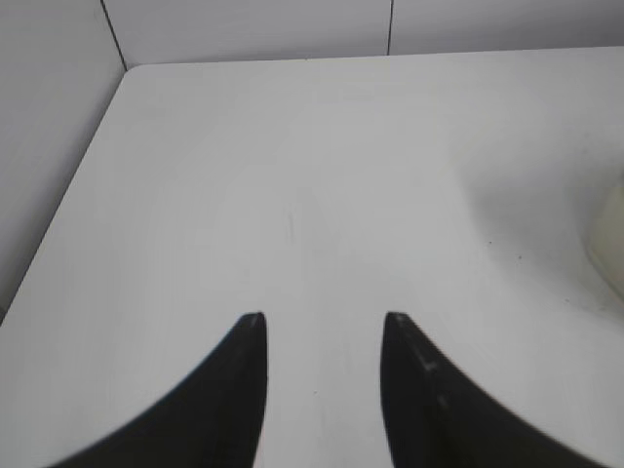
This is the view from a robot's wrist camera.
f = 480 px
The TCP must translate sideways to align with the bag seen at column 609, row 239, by 242 mm to the right.
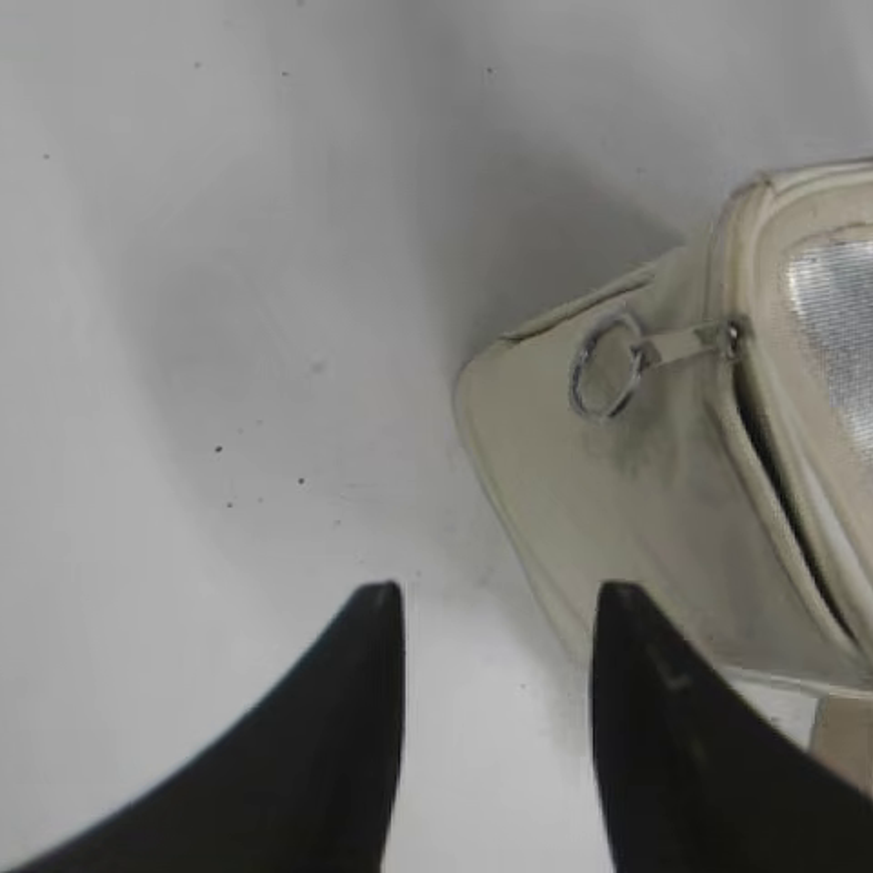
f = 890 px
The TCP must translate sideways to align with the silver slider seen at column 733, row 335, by 53 mm to the right.
